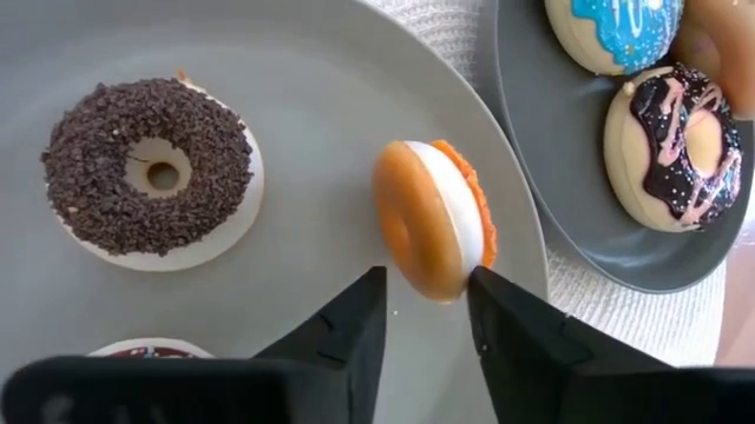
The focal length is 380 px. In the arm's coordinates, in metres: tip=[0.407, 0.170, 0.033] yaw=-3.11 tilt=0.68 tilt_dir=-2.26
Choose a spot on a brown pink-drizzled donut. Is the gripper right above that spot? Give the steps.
Brown pink-drizzled donut: pixel (673, 148)
Going straight down, the gripper lands at: (416, 282)
Error right in the image ≈ 0.134 m
Error up in the image ≈ 0.058 m
Image right, in the arm's axes = (cos(yaw), sin(yaw)) = (cos(-3.11), sin(-3.11)) = (-1.000, -0.032)
Image up, in the arm's axes = (-sin(yaw), cos(yaw)) = (0.032, -1.000)
Move = error right · image right + error up · image up = 0.134 · (-1.000, -0.032) + 0.058 · (0.032, -1.000) = (-0.132, -0.062) m
Target = tip + move = (0.407, 0.170) + (-0.132, -0.062) = (0.275, 0.108) m
Length of the move = √((-0.132)² + (-0.062)²) = 0.146 m
Lined up (within 0.02 m)? 0.146 ≥ 0.02, so no
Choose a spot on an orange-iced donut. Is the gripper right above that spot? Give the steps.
Orange-iced donut: pixel (431, 218)
Going straight down, the gripper lands at: (416, 282)
Error right in the image ≈ -0.002 m
Error up in the image ≈ 0.017 m
Image right, in the arm's axes = (cos(yaw), sin(yaw)) = (cos(-3.11), sin(-3.11)) = (-1.000, -0.032)
Image up, in the arm's axes = (-sin(yaw), cos(yaw)) = (0.032, -1.000)
Move = error right · image right + error up · image up = -0.002 · (-1.000, -0.032) + 0.017 · (0.032, -1.000) = (0.003, -0.017) m
Target = tip + move = (0.407, 0.170) + (0.003, -0.017) = (0.410, 0.153) m
Length of the move = √(0.003² + (-0.017)²) = 0.017 m
Lined up (within 0.02 m)? 0.017 < 0.02, so yes
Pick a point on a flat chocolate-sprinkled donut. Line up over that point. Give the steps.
Flat chocolate-sprinkled donut: pixel (150, 174)
Going straight down, the gripper lands at: (416, 282)
Error right in the image ≈ -0.068 m
Error up in the image ≈ 0.027 m
Image right, in the arm's axes = (cos(yaw), sin(yaw)) = (cos(-3.11), sin(-3.11)) = (-1.000, -0.032)
Image up, in the arm's axes = (-sin(yaw), cos(yaw)) = (0.032, -1.000)
Move = error right · image right + error up · image up = -0.068 · (-1.000, -0.032) + 0.027 · (0.032, -1.000) = (0.069, -0.025) m
Target = tip + move = (0.407, 0.170) + (0.069, -0.025) = (0.476, 0.145) m
Length of the move = √(0.069² + (-0.025)²) = 0.073 m
Already lined up (within 0.02 m)? 0.073 ≥ 0.02, so no
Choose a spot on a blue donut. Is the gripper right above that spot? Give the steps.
Blue donut: pixel (619, 28)
Going straight down, the gripper lands at: (416, 282)
Error right in the image ≈ 0.100 m
Error up in the image ≈ 0.107 m
Image right, in the arm's axes = (cos(yaw), sin(yaw)) = (cos(-3.11), sin(-3.11)) = (-1.000, -0.032)
Image up, in the arm's axes = (-sin(yaw), cos(yaw)) = (0.032, -1.000)
Move = error right · image right + error up · image up = 0.100 · (-1.000, -0.032) + 0.107 · (0.032, -1.000) = (-0.097, -0.110) m
Target = tip + move = (0.407, 0.170) + (-0.097, -0.110) = (0.310, 0.060) m
Length of the move = √((-0.097)² + (-0.110)²) = 0.147 m
Lined up (within 0.02 m)? 0.147 ≥ 0.02, so no
